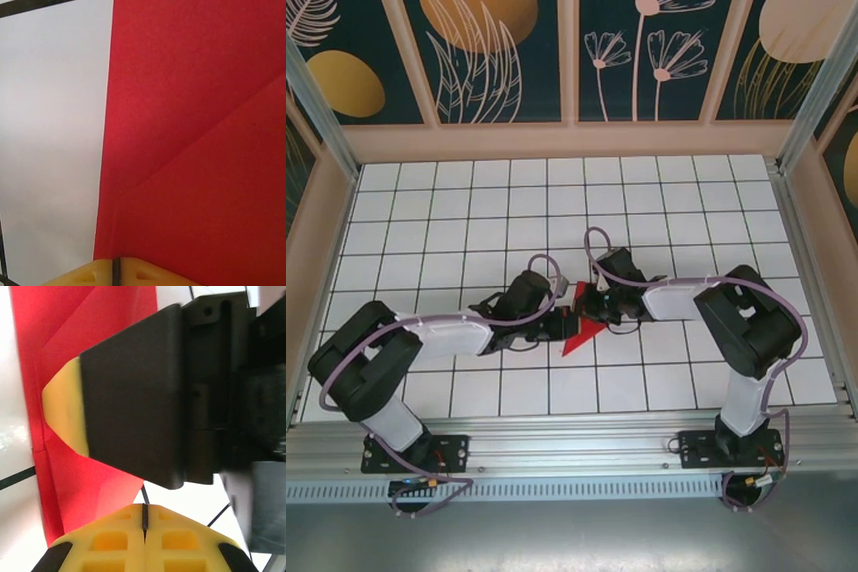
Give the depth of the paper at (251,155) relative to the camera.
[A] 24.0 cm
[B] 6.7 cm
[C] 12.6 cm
B

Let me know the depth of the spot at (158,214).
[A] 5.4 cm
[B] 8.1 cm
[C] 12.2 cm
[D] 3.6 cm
B

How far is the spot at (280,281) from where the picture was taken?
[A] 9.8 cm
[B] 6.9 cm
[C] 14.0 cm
B

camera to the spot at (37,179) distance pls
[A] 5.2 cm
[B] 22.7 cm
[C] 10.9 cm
C

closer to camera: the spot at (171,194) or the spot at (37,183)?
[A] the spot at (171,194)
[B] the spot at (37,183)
A

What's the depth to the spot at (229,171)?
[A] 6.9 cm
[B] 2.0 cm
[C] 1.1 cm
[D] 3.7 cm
A

